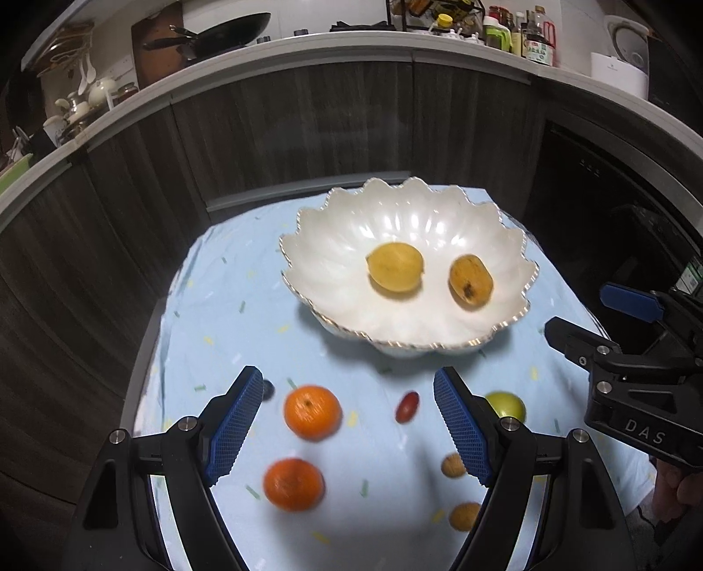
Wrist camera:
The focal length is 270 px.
Which is more close to camera, the yellow round fruit at <396, 266> or the white scalloped bowl at <328, 251>? Reply in plain English. -> For the yellow round fruit at <396, 266> versus the white scalloped bowl at <328, 251>, closer to the camera is the yellow round fruit.
Would a ruler show the yellow round fruit at <396, 266> as wider than 0.1 metres? -> Nope.
How far into the scene is the brownish-yellow fruit at <469, 278>, counting from the camera? Reply in plain English. -> The brownish-yellow fruit at <469, 278> has a depth from the camera of 0.261 metres.
The brownish-yellow fruit at <469, 278> is how far from the yellow round fruit at <396, 266>? Reply in plain English. -> The straight-line distance between the yellow round fruit at <396, 266> and the brownish-yellow fruit at <469, 278> is 0.079 metres.
